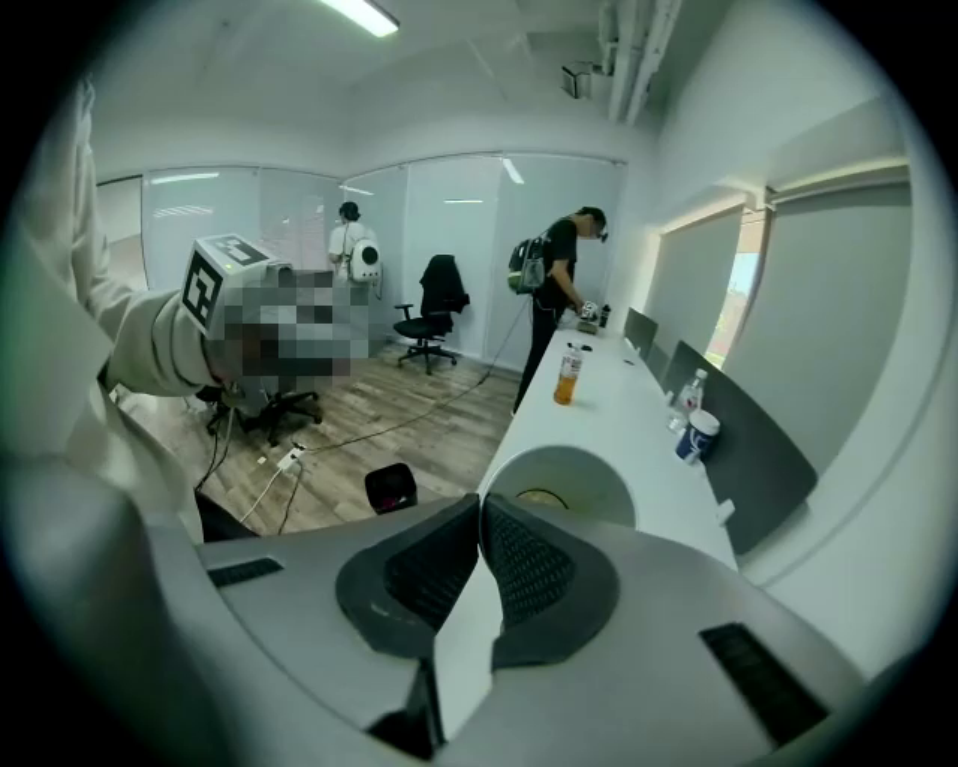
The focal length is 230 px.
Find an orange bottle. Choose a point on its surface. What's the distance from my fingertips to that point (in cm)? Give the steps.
Where the fingertips would meet: pixel (468, 492), depth ~ 10.7 cm
Orange bottle: pixel (571, 369), depth ~ 67.3 cm
Ahead = object depth - fingertip depth = 67.3 - 10.7 = 56.6 cm
Right of the fingertips ~ 28.2 cm
Down from the fingertips ~ -10.4 cm
Straight-line distance = sqrt(ahead**2 + right**2 + down**2) = sqrt(56.6**2 + 28.2**2 + (-10.4)**2) = 64.1 cm
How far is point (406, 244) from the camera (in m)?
2.51
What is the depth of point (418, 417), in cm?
179.2
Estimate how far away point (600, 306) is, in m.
2.08
